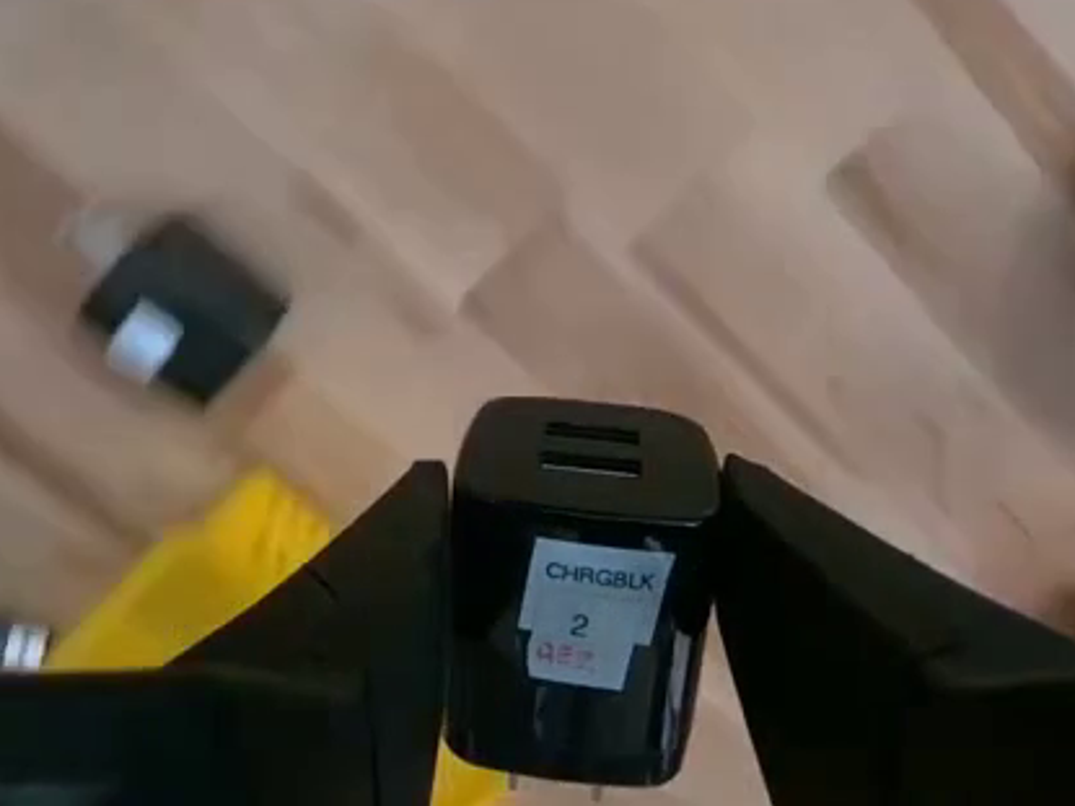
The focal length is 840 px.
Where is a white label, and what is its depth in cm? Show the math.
Position in the image: (594, 587)
Endpoints: (521, 604), (654, 623)
Size in pixels = sqrt((654 - 521)^2 + (623 - 604)^2) = 134 px
True size ≈ 1.4 cm
Distance from the camera = focal length * true size / size in pixels = 840 * 1.4 / 134 = 8.8 cm
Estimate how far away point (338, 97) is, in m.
0.21
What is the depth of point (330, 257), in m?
0.23
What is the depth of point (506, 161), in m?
0.22
